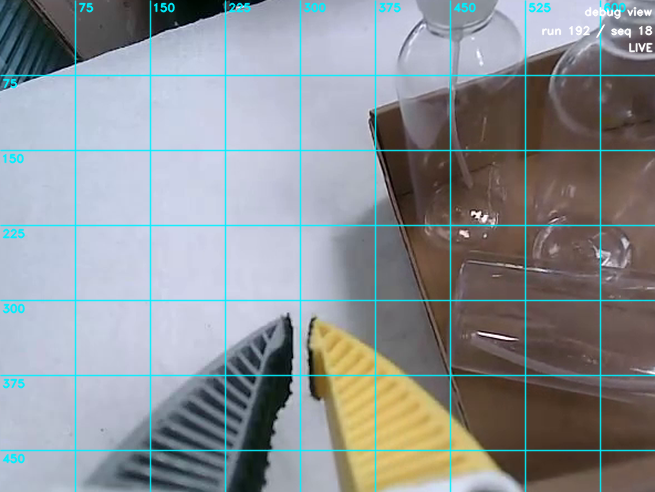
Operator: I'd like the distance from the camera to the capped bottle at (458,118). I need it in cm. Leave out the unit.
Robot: 16.3
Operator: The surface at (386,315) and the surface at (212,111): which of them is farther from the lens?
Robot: surface at (212,111)
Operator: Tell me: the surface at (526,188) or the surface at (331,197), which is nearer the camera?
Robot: surface at (526,188)
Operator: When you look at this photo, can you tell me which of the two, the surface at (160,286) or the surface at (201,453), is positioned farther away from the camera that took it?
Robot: surface at (160,286)
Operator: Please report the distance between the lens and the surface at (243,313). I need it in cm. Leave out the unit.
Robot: 25.0
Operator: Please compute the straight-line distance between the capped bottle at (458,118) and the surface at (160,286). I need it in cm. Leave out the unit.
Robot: 18.9
